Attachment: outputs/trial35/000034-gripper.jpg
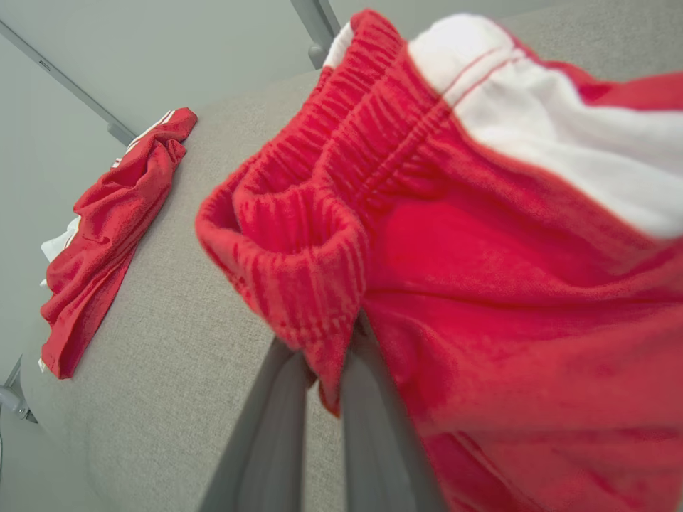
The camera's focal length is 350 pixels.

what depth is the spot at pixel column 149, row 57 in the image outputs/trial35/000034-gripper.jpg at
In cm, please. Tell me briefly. Depth: 80.4 centimetres.
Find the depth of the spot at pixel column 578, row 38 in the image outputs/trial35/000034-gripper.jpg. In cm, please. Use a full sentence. The spot at pixel column 578, row 38 in the image outputs/trial35/000034-gripper.jpg sits about 22.8 centimetres away.
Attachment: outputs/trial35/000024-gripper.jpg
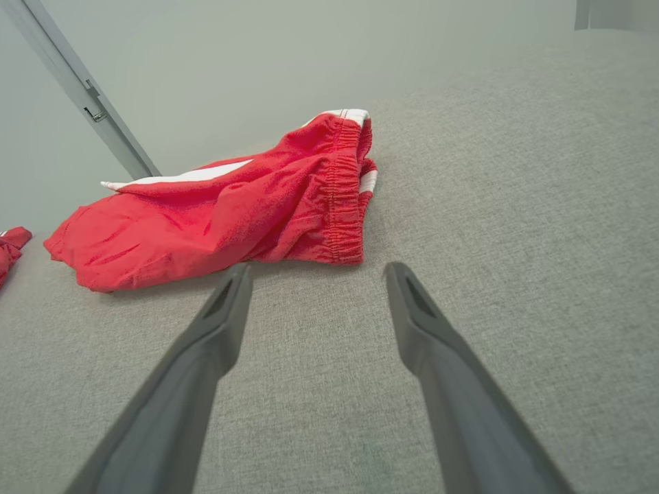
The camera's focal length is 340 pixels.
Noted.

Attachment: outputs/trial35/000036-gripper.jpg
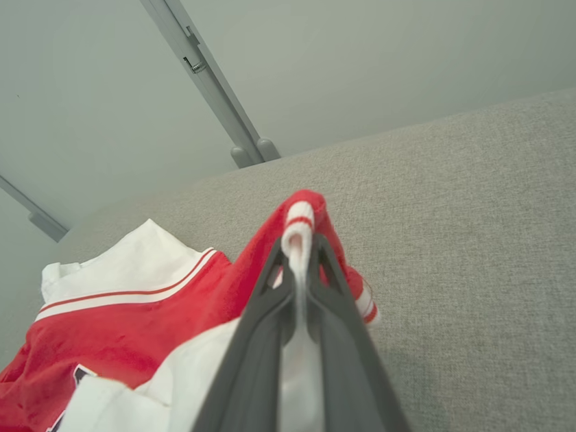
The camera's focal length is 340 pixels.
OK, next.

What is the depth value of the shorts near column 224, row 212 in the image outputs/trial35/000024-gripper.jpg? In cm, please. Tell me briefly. About 19.6 centimetres.
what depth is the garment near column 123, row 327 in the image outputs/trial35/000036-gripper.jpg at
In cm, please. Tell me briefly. Roughly 23.0 centimetres from the viewpoint.
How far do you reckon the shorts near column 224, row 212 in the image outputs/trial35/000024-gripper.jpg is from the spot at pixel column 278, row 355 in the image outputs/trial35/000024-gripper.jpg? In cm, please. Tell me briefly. I'd say 8.7 centimetres.
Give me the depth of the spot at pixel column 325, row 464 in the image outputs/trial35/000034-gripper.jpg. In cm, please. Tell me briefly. 16.7 centimetres or so.
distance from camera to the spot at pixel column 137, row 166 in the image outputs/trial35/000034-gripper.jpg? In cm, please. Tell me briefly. Close to 35.1 centimetres.
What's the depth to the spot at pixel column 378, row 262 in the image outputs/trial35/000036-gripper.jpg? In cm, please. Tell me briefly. Roughly 21.7 centimetres from the viewpoint.
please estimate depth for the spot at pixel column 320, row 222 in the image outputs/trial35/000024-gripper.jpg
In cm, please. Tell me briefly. 19.3 centimetres or so.
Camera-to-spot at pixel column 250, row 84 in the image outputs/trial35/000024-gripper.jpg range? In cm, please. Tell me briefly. That's 65.6 centimetres.
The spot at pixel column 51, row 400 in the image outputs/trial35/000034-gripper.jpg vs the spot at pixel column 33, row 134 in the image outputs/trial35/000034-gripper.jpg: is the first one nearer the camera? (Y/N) Y
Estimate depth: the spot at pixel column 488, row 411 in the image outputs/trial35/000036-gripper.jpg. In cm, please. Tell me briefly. 14.2 centimetres or so.
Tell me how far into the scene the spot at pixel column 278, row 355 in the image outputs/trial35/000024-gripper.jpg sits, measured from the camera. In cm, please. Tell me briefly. I'd say 18.6 centimetres.
